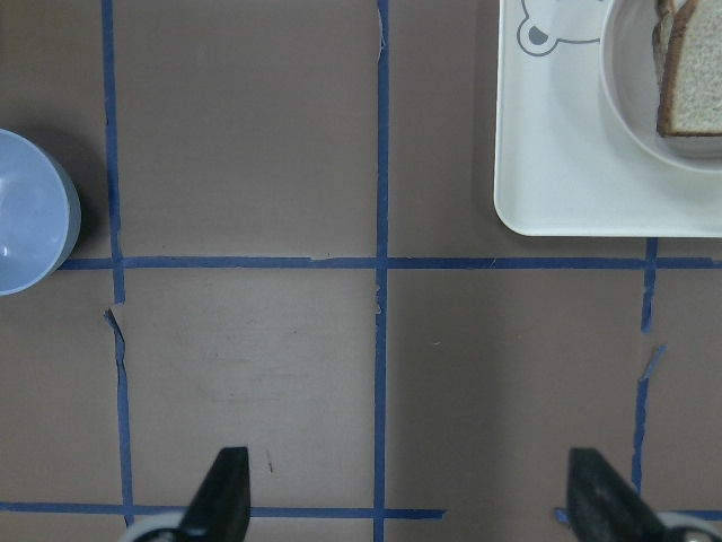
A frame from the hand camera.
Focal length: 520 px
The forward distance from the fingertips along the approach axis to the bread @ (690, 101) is twenty-eight centimetres.
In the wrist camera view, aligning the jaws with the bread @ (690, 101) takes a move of twenty-five centimetres to the right and seventeen centimetres up.
